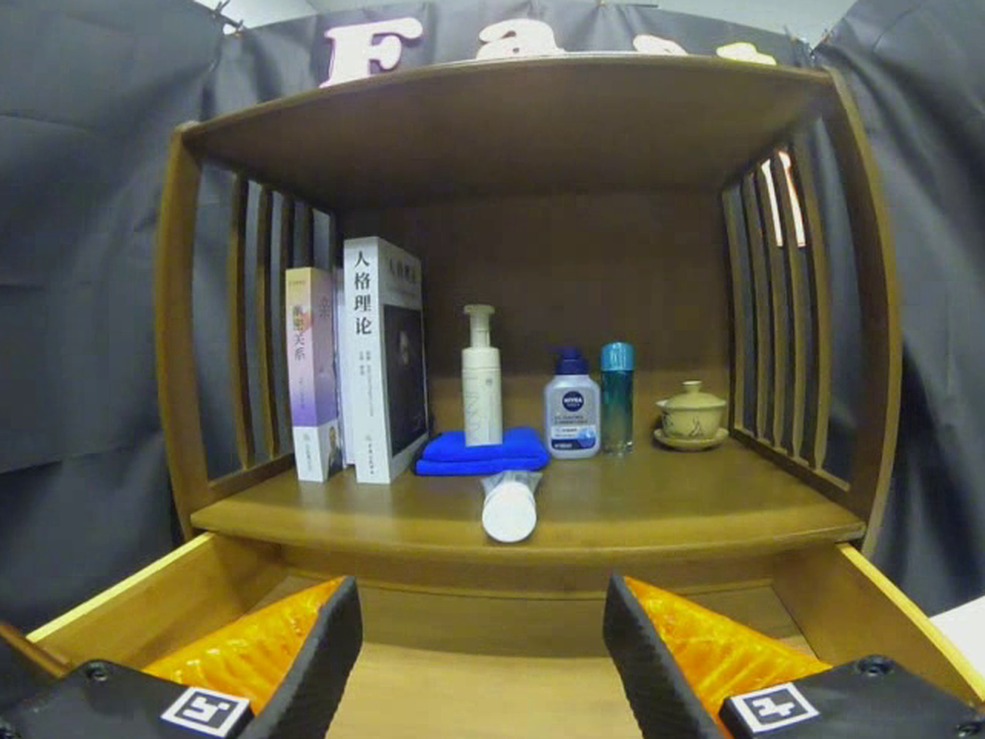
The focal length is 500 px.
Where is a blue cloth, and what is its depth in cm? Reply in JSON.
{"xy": [447, 457], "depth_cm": 49.6}
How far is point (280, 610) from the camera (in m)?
0.115
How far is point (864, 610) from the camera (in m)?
0.231
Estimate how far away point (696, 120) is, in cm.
37.5
